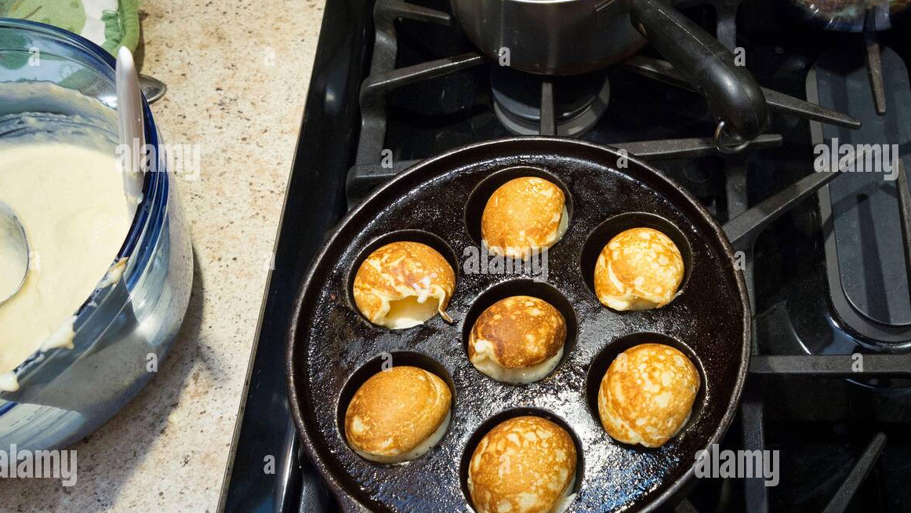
Question: Is the white spatula more than 0.2m from where the picture was taken? Write 1 for yes and 0 for no.
Answer: 1

Question: how far between the spot at [524, 473] and the cast iron aebleskiver pan @ [568, 394]
I need it in meters. Roughly is fine.
Answer: About 0.06m apart.

Question: Depth to the pan handle @ [702, 67], please. I need it in meters. Roughly is fine.
Answer: It's roughly 0.47m from the lens.

Question: Depth comparison between the cast iron aebleskiver pan and the stove burner cap @ [567, 96]: which is farther?
Answer: The stove burner cap is further away.

